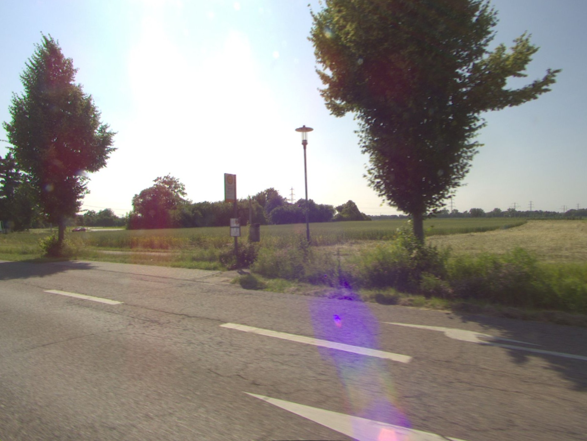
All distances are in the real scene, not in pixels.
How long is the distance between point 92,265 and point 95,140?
8.47m

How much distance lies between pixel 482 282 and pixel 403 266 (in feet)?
6.18

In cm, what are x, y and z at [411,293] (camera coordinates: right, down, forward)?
(295, 176, 891)

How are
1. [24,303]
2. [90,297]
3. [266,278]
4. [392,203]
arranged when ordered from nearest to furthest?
[24,303]
[90,297]
[392,203]
[266,278]

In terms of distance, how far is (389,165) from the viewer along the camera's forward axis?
31.1ft

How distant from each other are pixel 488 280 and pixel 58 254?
69.6ft

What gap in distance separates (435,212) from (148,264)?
38.1 feet

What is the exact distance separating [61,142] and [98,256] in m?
6.56

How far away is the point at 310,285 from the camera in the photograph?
32.4 ft

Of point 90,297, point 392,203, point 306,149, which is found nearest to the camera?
point 90,297

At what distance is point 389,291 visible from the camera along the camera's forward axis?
869cm

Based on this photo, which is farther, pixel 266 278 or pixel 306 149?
pixel 306 149

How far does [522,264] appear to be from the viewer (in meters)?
8.46

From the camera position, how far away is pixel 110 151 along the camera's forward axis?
68.7 ft

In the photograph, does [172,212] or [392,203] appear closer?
[392,203]

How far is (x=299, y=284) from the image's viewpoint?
32.6ft

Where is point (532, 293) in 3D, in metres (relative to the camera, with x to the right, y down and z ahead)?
(5.13, 1.51, 7.55)

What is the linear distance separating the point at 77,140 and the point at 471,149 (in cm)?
1942

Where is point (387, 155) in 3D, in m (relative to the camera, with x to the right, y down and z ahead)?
(2.49, -1.65, 9.50)

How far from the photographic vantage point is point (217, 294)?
865 cm

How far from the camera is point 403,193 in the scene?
930 cm

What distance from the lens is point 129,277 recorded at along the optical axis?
11677 mm

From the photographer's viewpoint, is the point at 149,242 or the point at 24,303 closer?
the point at 24,303
